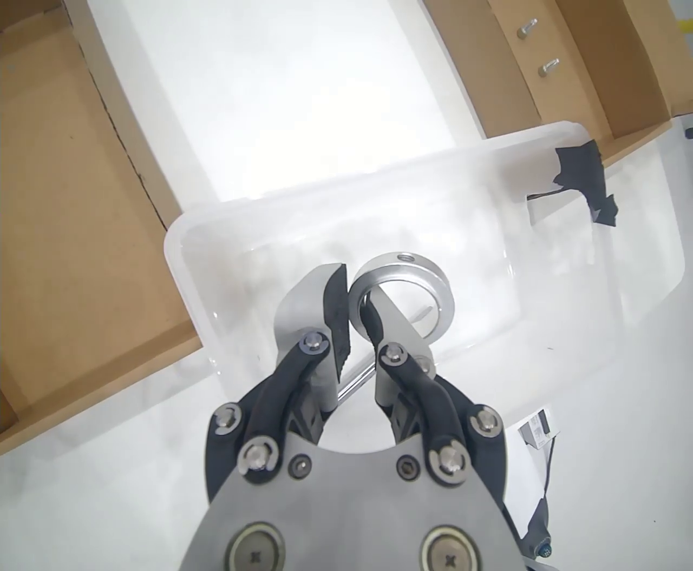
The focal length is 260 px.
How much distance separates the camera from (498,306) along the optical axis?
0.293 m

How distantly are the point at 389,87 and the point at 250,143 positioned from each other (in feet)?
0.489

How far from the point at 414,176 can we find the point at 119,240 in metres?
0.278

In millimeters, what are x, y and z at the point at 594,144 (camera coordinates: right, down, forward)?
(192, -109, 181)

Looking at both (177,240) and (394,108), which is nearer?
(177,240)

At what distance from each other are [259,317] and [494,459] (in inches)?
8.21

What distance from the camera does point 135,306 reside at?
8.56 inches

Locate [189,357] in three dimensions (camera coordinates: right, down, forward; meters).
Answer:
(-0.139, 0.064, 0.228)

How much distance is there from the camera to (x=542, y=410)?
0.312 m

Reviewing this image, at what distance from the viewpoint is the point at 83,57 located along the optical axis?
19.2cm

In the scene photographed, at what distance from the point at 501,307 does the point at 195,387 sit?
0.330m

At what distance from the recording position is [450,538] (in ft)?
0.151

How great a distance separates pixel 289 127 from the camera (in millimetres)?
236

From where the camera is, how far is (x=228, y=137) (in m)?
0.225

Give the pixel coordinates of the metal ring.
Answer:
[438,291]

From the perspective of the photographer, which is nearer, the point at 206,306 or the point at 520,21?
the point at 206,306

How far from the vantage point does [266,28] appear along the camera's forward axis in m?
0.226

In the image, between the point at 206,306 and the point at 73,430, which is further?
the point at 73,430
